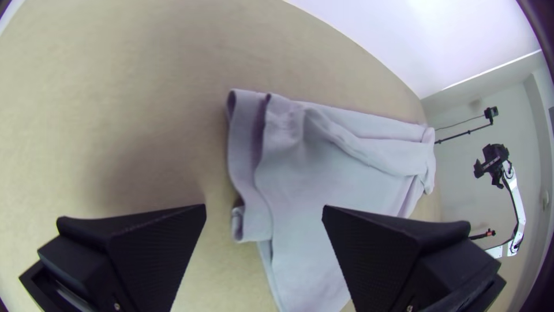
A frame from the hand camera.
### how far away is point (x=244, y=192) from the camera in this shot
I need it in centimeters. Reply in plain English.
Roughly 12.5 centimetres.

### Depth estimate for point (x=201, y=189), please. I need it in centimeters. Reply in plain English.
Approximately 11.6 centimetres.

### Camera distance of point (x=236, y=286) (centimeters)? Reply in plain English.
It's roughly 11.3 centimetres from the lens.

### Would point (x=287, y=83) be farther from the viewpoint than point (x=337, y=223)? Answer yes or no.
yes

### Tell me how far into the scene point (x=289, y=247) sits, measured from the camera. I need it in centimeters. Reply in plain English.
13.6 centimetres, roughly.

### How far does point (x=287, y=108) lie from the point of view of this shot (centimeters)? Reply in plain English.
Roughly 14.6 centimetres from the viewpoint.

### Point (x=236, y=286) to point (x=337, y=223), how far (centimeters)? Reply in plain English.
Around 8.0 centimetres.

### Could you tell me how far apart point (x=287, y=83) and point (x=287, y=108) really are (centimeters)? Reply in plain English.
About 4.6 centimetres.

